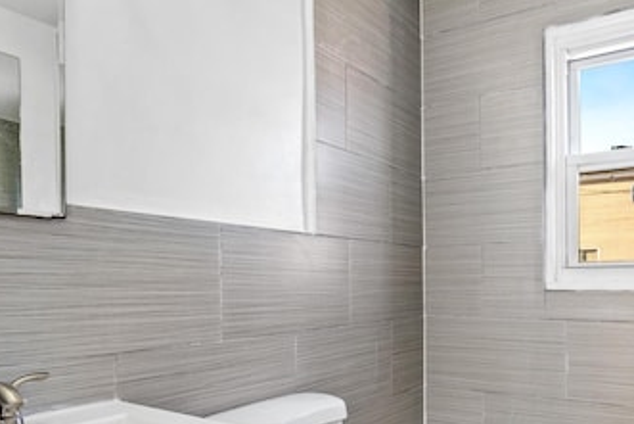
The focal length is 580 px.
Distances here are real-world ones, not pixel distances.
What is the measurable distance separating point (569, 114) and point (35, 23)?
77.9 inches

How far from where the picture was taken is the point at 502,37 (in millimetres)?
2573

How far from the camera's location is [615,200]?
229 cm

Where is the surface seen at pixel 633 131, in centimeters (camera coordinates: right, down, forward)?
(126, -31, 229)

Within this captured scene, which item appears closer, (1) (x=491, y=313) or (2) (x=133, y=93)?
(2) (x=133, y=93)

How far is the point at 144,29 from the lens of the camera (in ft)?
5.14

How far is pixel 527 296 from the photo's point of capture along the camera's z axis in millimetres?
2372

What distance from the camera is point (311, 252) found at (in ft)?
6.60

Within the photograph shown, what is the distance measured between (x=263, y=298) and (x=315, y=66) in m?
0.87

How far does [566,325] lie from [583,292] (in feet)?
0.49

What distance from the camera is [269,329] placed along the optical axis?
5.94 ft

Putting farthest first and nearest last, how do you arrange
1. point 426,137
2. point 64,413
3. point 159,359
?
point 426,137 > point 159,359 > point 64,413

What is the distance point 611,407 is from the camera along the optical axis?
2146 millimetres

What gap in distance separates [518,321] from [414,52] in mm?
1304

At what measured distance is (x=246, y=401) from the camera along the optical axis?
1688 mm

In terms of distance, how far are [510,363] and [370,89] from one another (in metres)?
1.30

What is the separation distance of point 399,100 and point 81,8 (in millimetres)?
1471

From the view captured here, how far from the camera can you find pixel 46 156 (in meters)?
1.30

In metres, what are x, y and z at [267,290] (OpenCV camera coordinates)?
(-0.16, 0.26, 1.82)

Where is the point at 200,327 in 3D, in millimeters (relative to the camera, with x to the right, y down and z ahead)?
(-325, 326, 1597)

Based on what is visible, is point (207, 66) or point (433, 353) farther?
point (433, 353)

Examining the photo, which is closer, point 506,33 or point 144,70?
point 144,70

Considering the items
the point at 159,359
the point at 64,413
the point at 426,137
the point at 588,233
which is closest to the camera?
the point at 64,413
